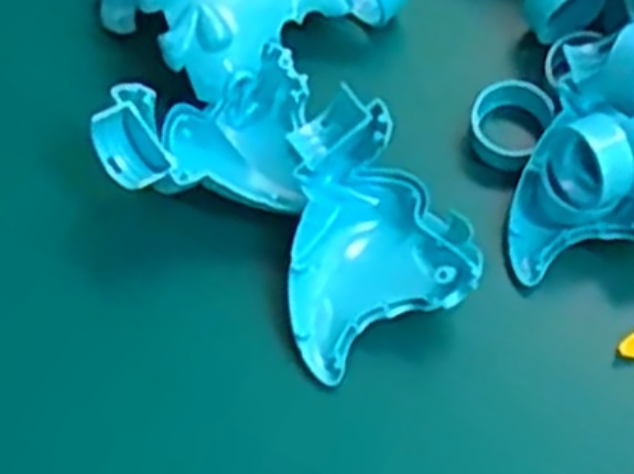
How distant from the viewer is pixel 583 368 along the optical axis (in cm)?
30.1

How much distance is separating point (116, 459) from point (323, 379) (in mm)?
74

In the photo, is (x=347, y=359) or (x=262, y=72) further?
(x=262, y=72)

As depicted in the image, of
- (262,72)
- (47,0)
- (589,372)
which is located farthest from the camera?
(47,0)

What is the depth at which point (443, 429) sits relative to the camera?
301 millimetres

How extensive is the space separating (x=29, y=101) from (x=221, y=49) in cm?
7.7

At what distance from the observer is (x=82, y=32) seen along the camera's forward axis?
0.36 meters

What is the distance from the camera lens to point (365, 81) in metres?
0.34

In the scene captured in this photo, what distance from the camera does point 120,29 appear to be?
351 millimetres

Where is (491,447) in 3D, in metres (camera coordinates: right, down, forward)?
(0.051, 0.061, 0.299)

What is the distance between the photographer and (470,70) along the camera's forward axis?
34.7cm

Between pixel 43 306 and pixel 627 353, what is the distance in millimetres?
183

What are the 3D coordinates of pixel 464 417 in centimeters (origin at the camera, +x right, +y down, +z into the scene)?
(4.3, 5.2, 30.1)

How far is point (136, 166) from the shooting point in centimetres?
30.6

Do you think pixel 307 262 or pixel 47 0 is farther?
pixel 47 0

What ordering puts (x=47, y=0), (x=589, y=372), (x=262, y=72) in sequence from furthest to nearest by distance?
(x=47, y=0) → (x=262, y=72) → (x=589, y=372)

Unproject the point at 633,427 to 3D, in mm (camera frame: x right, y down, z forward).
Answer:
(91, 55, 294)

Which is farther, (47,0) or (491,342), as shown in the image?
(47,0)

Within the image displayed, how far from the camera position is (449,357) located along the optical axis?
11.97 inches

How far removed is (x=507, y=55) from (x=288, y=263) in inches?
4.22

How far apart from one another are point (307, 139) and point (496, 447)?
0.10 metres

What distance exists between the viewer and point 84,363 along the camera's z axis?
0.34m

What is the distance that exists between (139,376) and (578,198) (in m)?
0.14
